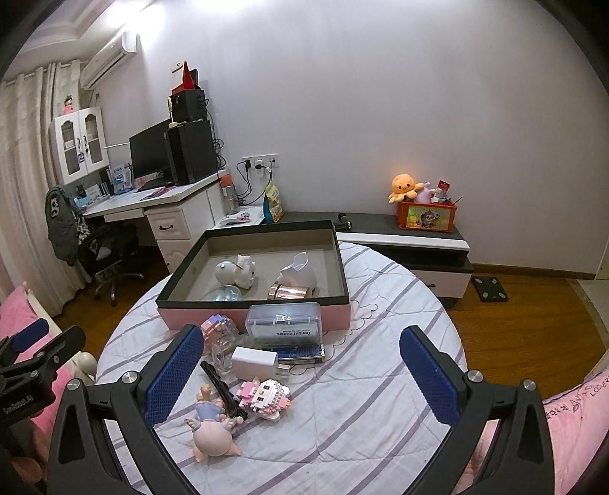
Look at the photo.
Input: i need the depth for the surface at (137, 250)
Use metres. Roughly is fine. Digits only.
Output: 1.63
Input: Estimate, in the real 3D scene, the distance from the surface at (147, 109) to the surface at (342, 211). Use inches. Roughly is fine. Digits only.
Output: 69
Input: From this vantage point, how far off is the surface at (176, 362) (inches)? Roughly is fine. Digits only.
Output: 3
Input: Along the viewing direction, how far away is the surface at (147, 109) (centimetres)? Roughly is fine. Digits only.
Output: 129
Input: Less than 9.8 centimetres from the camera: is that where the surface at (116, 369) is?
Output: no
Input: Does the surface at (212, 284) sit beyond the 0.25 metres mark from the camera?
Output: yes
